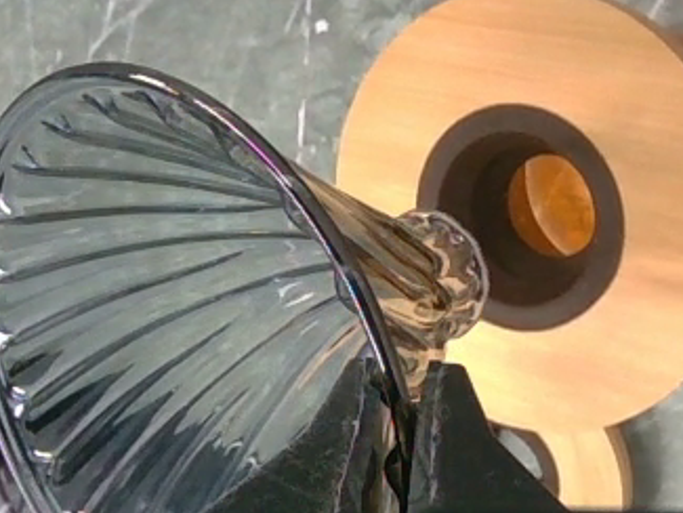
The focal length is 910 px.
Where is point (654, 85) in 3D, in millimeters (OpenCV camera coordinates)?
(74, -40, 208)

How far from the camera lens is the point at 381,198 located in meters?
0.265

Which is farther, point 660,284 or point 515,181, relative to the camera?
point 515,181

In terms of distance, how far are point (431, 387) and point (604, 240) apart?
11.5cm

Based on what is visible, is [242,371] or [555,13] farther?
[555,13]

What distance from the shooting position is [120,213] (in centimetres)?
19.2

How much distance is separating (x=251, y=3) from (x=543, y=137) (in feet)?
0.905

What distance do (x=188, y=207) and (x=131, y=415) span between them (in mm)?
47

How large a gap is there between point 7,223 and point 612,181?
13.7 cm

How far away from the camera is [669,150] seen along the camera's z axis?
209mm

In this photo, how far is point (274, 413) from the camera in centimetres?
18.9

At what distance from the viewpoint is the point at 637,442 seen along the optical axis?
38.6 cm

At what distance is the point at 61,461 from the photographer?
201mm

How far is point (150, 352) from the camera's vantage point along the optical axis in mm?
199

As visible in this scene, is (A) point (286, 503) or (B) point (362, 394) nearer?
(A) point (286, 503)

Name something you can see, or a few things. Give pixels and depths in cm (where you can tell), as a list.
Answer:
- loose wooden ring (583, 465)
- ribbed glass dripper (152, 333)
- orange stand (656, 165): 21.1 cm

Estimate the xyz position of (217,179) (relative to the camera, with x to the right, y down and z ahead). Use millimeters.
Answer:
(-24, -15, 184)

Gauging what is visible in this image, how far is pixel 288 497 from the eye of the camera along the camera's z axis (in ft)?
0.287
